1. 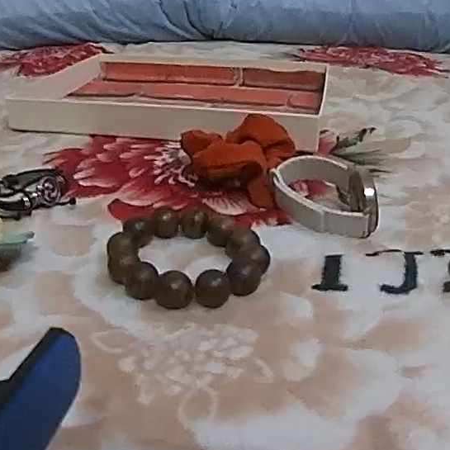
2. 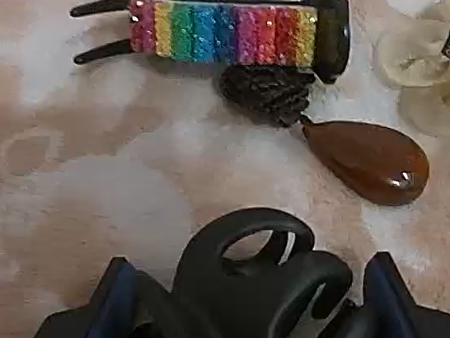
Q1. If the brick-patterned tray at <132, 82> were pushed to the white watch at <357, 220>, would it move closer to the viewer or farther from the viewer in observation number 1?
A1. closer

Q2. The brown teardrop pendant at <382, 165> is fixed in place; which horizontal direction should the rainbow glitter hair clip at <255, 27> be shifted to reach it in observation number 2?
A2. right

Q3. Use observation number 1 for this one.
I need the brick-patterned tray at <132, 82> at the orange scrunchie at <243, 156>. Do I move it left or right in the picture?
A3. right

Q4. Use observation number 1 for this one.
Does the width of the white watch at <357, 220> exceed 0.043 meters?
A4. yep

